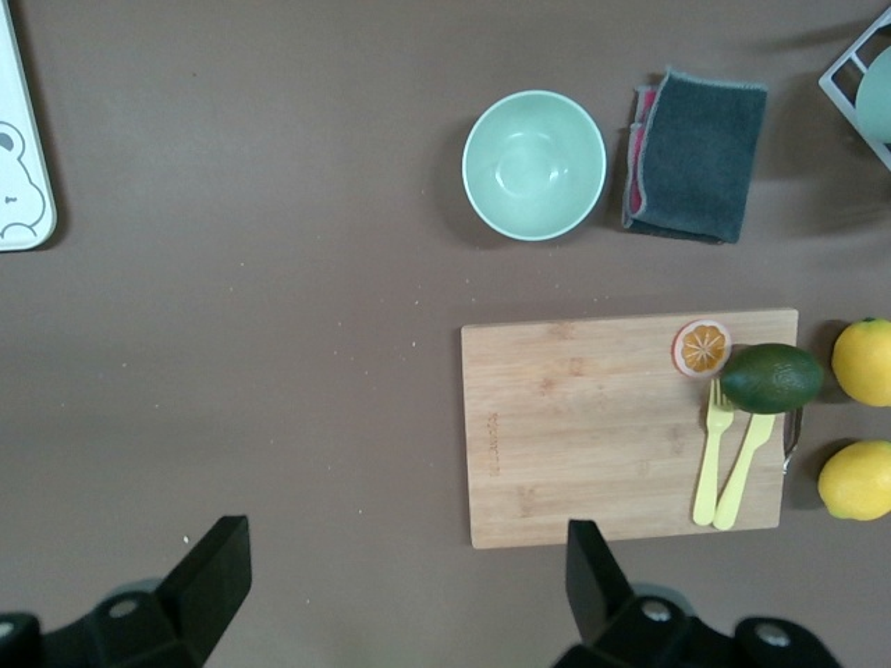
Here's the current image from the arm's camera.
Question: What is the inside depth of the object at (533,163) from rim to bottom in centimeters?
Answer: 4

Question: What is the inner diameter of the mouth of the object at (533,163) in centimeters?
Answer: 11

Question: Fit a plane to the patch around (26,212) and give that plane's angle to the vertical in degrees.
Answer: 88

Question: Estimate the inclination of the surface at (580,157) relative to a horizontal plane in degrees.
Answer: 56

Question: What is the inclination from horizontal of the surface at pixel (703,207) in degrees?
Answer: 13

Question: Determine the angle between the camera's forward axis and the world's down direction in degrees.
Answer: 12

